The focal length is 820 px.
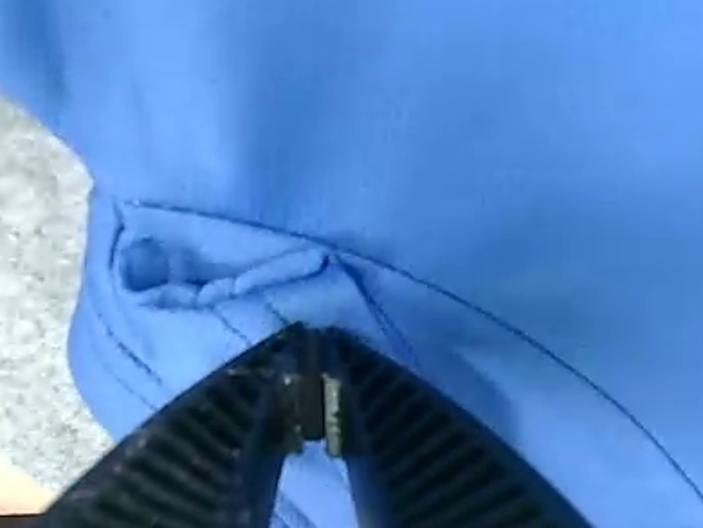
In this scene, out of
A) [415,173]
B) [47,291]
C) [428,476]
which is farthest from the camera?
[47,291]

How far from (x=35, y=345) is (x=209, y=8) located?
0.082 m

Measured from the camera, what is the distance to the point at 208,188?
125 millimetres

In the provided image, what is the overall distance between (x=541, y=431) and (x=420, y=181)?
0.179 feet

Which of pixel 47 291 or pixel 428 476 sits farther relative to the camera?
pixel 47 291

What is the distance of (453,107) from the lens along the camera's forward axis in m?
0.114

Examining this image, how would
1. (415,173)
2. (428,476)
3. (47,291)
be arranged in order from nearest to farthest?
(428,476) → (415,173) → (47,291)

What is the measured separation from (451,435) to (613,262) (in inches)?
1.61

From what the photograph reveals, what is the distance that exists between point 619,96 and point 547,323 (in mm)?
41

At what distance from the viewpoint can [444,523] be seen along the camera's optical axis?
9.2 centimetres

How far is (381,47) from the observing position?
110 millimetres

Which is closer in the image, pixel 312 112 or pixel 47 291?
pixel 312 112

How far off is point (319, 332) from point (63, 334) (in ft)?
0.178

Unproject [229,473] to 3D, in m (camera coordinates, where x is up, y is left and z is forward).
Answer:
(-0.025, 0.015, 0.099)

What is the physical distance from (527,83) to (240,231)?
4.9 centimetres

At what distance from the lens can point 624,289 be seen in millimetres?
128

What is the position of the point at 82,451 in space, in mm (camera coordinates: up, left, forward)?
(-39, 56, 175)

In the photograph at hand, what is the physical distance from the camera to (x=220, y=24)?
0.109 m

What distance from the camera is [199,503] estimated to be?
0.094m

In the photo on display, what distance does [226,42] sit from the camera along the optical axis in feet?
0.362

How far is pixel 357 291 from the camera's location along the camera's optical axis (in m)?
0.131

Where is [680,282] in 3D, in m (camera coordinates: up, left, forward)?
(-0.003, -0.051, 0.125)

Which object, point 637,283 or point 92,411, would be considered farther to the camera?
point 92,411
